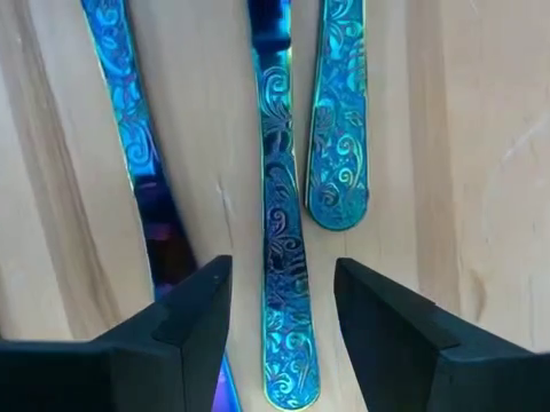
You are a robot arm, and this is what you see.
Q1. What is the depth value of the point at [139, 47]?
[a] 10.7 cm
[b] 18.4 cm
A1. a

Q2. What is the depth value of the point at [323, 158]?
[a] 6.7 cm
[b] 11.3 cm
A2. b

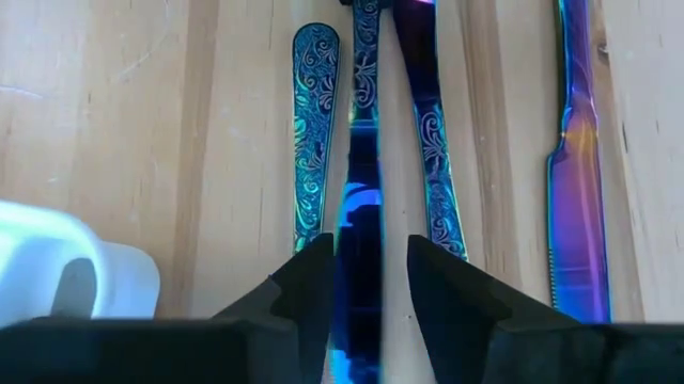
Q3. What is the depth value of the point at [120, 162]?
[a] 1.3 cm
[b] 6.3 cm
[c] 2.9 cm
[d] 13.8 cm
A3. d

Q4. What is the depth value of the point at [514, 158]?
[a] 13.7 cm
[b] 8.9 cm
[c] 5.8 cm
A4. a

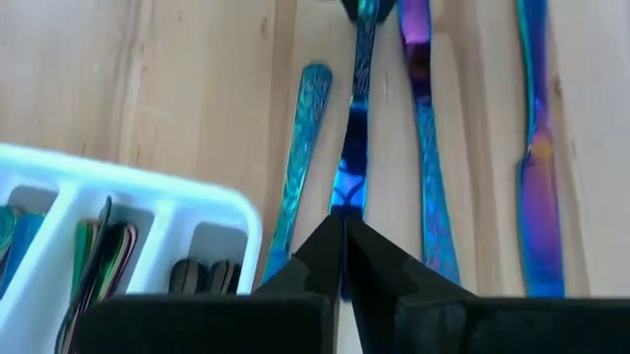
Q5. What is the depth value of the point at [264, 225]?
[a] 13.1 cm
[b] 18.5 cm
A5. b

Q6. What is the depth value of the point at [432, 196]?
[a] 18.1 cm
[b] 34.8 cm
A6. a

